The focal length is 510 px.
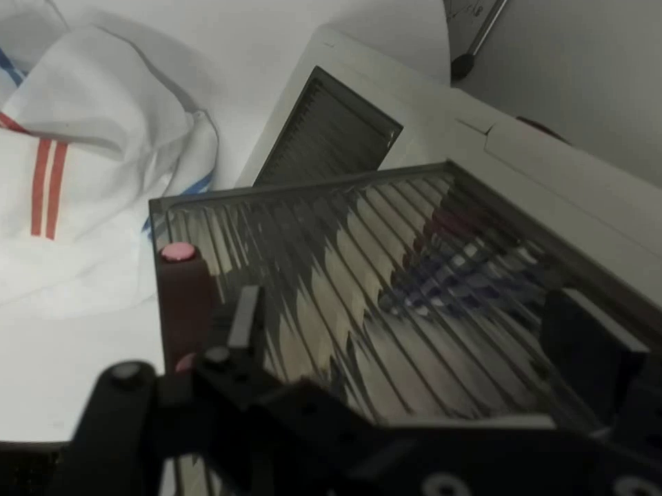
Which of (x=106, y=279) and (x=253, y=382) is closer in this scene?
(x=253, y=382)

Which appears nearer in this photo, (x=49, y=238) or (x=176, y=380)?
(x=176, y=380)

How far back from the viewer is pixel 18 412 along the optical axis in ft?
2.503

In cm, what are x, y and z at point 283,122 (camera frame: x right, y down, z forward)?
(-5.5, -14.4, 58.0)

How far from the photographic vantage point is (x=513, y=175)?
0.278 metres

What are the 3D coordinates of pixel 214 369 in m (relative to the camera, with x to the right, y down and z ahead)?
(-0.026, 0.027, 0.111)

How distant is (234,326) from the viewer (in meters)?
0.129

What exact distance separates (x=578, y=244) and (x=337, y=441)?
19.5cm

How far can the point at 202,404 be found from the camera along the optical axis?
0.111 metres

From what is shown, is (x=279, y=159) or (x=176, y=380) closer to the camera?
(x=176, y=380)

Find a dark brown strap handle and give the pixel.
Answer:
[183, 295]

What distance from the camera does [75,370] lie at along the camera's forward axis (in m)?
0.754

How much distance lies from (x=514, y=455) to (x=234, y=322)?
7.3cm

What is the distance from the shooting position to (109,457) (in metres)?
0.084

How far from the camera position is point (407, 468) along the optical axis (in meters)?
0.076

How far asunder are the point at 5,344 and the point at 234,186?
393mm

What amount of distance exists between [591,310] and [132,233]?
1.682 feet

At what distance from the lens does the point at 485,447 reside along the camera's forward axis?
9.3 cm
